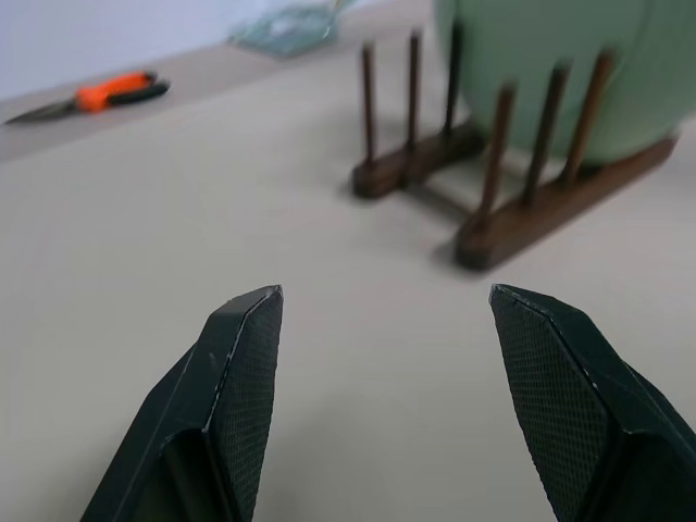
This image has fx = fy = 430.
Input: If I drew a straight line from the spot at pixel x=581, y=126 to the spot at pixel x=486, y=259, how long would it be (cm)? Tell me briefly.
Output: About 8.9 centimetres apart.
Input: What depth would a depth sensor at the camera report for the spot at pixel x=238, y=449 (cm)? Tell me briefly.
Output: Around 6.8 centimetres.
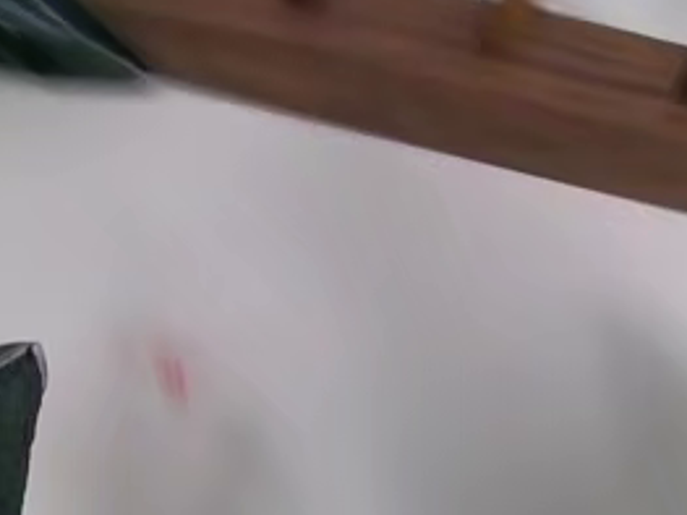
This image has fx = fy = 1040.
Input: If I drew a straight line from the spot at pixel x=416, y=181 to the spot at pixel x=568, y=440, how long would it be (cm)? Tell me briefly.
Output: About 5.7 centimetres apart.
Input: What depth would a depth sensor at the camera report for the spot at pixel x=317, y=364 (cm)? Tell me briefly.
Output: Around 16.6 centimetres.
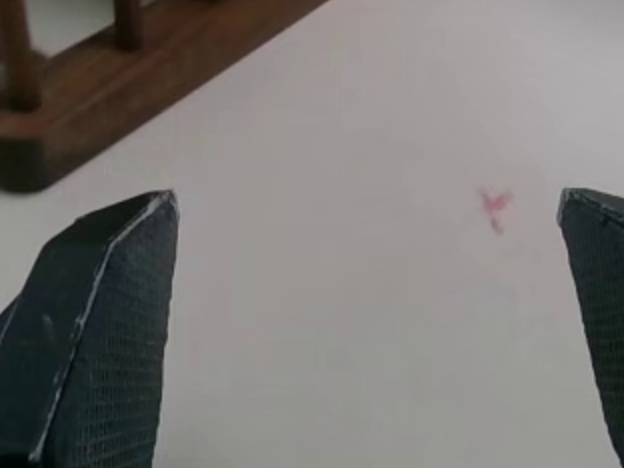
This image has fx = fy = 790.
Input: If I drew a straight line from the spot at pixel x=163, y=311 to the spot at pixel x=373, y=63, how long would it be (cm)? Tell me briefly.
Output: About 18.8 centimetres apart.
Input: What depth would a depth sensor at the camera report for the spot at pixel x=437, y=195 (cm)? Tell me briefly.
Output: Around 22.6 centimetres.
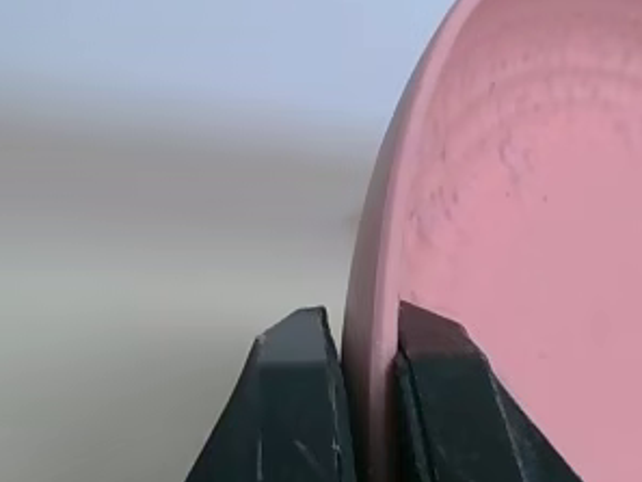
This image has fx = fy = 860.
Input: If I drew a straight line from the spot at pixel x=452, y=269 to the spot at pixel x=506, y=439, how long would it be (cm)? Tell me briefly.
Output: About 5.9 centimetres apart.
Input: What depth would a depth sensor at the camera report for the spot at pixel x=511, y=253 (cm)? Tell me briefly.
Output: Around 13.8 centimetres.
